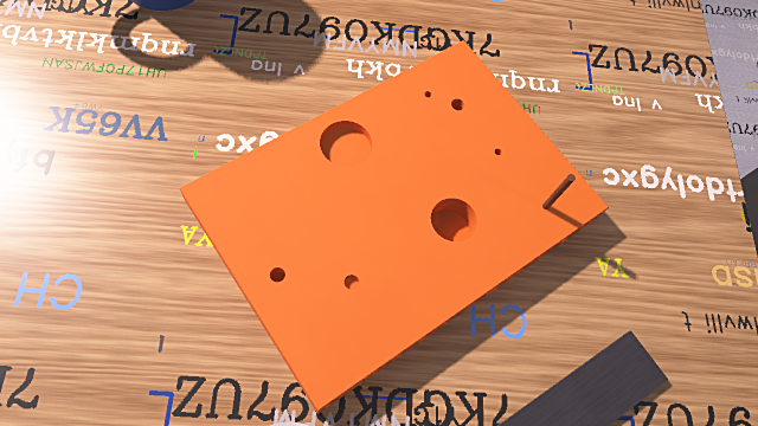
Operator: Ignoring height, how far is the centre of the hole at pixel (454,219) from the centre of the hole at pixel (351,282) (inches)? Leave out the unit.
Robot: 3
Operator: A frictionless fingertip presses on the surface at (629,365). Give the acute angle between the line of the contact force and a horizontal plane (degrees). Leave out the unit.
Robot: 90
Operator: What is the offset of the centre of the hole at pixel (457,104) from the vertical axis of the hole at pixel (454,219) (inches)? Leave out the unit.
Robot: 3
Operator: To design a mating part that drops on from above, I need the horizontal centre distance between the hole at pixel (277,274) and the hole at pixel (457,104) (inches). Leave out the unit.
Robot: 6
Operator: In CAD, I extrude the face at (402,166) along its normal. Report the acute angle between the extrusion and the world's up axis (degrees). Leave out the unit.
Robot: 0
